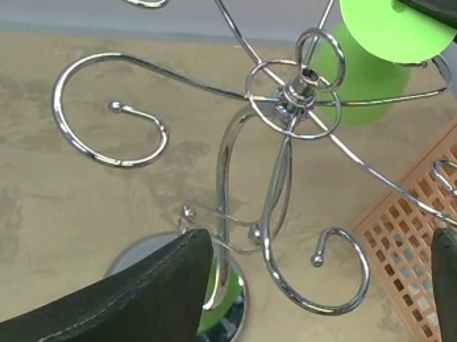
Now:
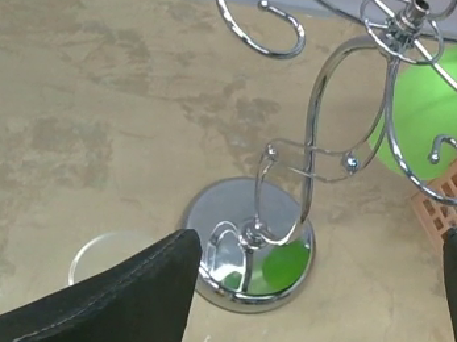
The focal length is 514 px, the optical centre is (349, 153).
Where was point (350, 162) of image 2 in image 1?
[257, 234]
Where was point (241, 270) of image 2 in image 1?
hidden
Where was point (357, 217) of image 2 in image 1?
[296, 258]
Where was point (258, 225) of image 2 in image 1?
hidden
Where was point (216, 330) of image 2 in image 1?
out of view
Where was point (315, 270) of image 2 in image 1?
[253, 321]
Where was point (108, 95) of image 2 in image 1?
[16, 156]
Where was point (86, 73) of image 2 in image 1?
out of view
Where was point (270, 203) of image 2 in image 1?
hidden
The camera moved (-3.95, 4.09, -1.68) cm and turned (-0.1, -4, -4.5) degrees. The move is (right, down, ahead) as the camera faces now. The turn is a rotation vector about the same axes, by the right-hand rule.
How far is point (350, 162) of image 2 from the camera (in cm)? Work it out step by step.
In image 1: (257, 234)
Lens distortion: small
With the camera's turn undone = (257, 234) rotated by (0.1, 4, 4.5) degrees = (288, 226)
Disparity in y = 226 - 162 = 64 px
Pixels from centre = 226 - 153 = 73 px
Depth = (focal length · move down - pixels from centre · move ahead) / disparity = (514 · 4.09 - 73 · (-1.68)) / 64 = (2102.26 - (-122.64)) / 64 = 2224.9 / 64 = 34.8 cm
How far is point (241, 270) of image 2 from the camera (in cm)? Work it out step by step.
In image 1: hidden, so can't triangulate
Depth by eye ≈ 50.0 cm
